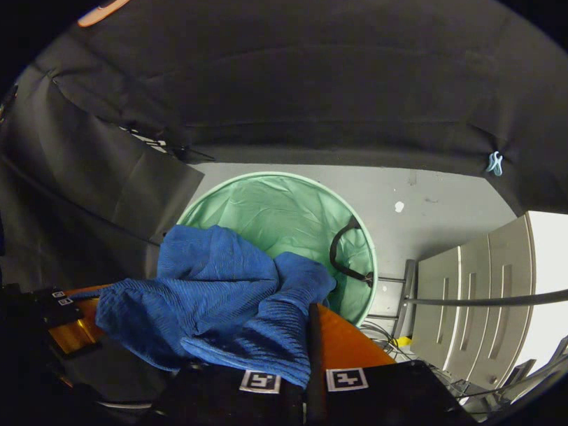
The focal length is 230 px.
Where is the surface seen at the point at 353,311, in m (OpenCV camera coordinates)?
(0.107, 0.176, 0.309)

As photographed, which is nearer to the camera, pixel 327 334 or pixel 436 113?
pixel 327 334

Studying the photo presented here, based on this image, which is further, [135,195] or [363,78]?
[135,195]

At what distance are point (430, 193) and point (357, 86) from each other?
690 mm

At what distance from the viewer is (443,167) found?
989 mm

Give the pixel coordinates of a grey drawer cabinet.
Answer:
(480, 314)

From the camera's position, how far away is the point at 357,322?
283 millimetres

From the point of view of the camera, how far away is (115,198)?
0.653 meters

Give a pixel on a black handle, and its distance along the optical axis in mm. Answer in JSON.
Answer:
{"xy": [334, 254], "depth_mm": 419}

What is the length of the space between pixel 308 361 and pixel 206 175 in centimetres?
111.4

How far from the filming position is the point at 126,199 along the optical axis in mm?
702

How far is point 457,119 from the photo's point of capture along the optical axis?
0.630 metres

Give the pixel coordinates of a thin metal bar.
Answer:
[515, 300]

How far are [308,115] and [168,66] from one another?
542mm

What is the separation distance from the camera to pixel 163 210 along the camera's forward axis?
88.1 cm

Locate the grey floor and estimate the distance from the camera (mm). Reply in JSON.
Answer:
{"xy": [438, 203], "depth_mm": 902}

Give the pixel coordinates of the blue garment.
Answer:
(214, 294)

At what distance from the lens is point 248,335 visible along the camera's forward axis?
0.349 feet

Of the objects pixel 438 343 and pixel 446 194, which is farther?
pixel 446 194

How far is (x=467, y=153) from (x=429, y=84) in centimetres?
57.3

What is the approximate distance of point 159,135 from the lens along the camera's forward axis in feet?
2.600

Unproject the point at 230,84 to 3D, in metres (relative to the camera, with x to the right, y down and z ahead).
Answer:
(-0.183, -0.472, 0.611)
